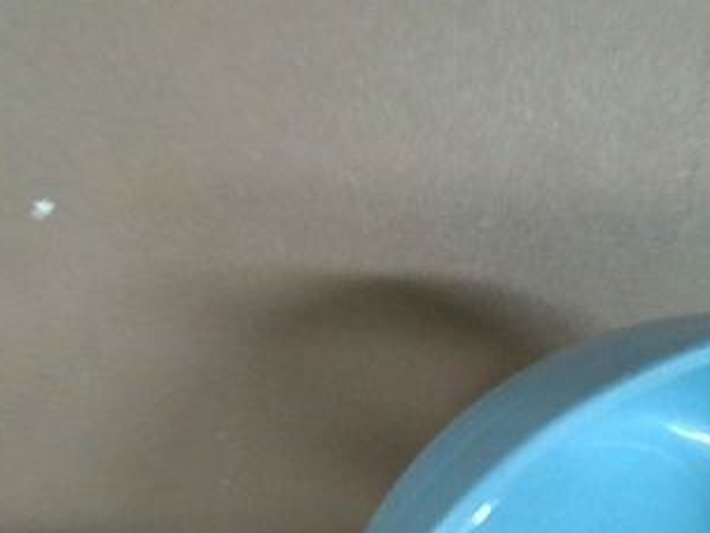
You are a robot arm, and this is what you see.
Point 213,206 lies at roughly 177mm from the camera.
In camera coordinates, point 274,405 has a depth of 184mm.
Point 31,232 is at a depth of 171mm.
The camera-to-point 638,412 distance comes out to 165mm.
